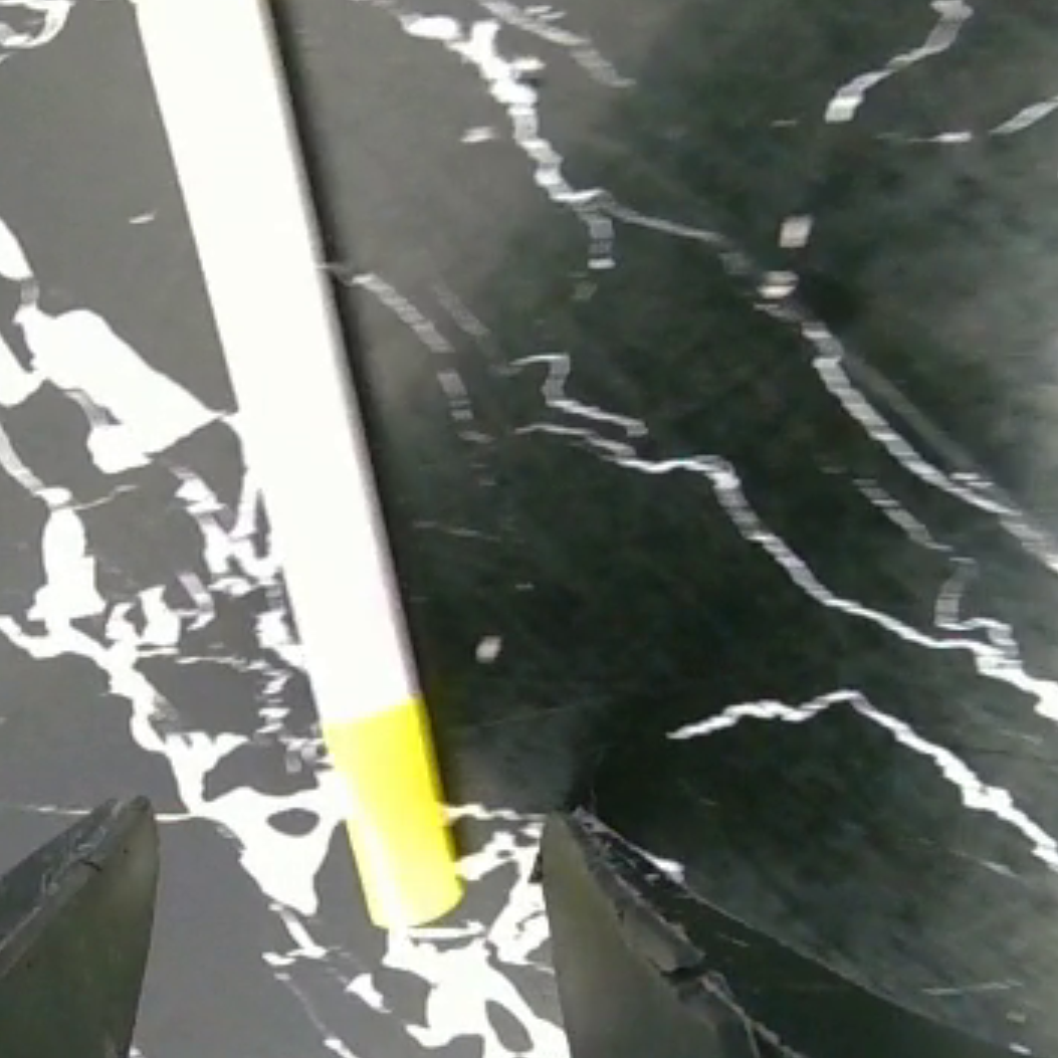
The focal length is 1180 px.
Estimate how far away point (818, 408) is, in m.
0.125
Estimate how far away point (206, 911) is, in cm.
18.8
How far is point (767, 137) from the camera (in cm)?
11.8
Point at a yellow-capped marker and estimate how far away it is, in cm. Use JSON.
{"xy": [200, 7], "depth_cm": 13.1}
